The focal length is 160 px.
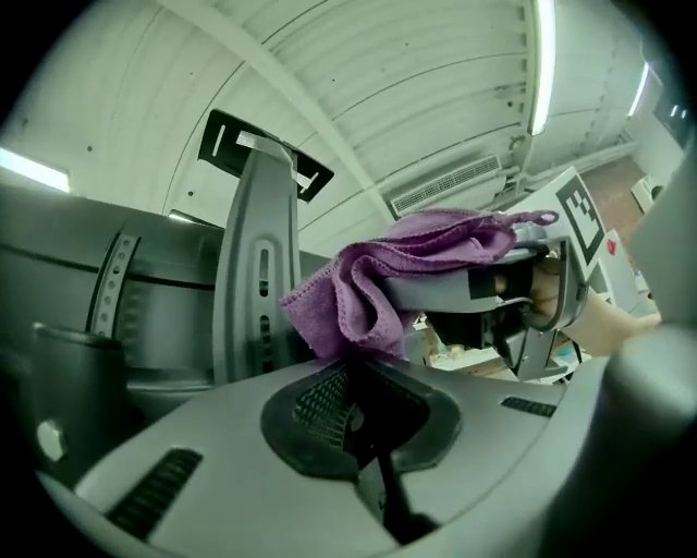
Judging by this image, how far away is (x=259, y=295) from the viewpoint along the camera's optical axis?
12.1 centimetres

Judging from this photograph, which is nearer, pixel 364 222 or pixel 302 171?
pixel 302 171

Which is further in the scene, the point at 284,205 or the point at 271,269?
the point at 284,205

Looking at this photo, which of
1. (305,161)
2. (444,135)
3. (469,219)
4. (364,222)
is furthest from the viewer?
(364,222)

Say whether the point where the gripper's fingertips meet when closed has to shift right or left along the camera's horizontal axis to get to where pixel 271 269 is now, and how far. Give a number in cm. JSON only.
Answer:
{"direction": "left", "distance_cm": 7.8}

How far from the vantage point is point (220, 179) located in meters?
1.093

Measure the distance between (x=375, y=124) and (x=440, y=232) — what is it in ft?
4.922

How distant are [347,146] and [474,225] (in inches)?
51.18

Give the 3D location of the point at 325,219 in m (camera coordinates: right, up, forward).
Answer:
(-0.310, 0.692, 1.947)

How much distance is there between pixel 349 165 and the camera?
3.819 feet

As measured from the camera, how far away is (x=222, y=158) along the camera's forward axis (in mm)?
224

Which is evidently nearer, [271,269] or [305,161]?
[271,269]

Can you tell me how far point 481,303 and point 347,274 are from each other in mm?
80

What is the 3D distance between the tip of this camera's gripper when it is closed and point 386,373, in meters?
0.033

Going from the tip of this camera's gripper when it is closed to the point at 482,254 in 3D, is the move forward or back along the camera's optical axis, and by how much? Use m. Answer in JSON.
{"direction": "back", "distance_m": 0.035}

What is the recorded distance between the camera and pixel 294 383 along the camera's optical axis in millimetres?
66

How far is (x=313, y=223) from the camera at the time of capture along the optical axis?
1968mm

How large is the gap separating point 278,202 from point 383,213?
180.5 cm

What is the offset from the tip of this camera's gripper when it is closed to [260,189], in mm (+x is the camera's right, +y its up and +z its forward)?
(-108, 151, 49)

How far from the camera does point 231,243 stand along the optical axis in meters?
0.119

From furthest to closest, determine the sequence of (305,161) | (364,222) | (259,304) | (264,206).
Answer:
(364,222) → (305,161) → (264,206) → (259,304)

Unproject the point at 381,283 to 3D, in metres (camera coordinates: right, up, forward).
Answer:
(0.019, -0.005, 0.101)

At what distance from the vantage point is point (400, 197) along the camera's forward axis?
1.591 meters

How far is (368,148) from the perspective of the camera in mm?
1218

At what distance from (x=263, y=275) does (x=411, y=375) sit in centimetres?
12.9

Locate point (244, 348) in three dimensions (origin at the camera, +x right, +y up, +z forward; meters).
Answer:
(-0.073, -0.050, 0.097)

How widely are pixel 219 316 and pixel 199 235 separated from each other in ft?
0.673
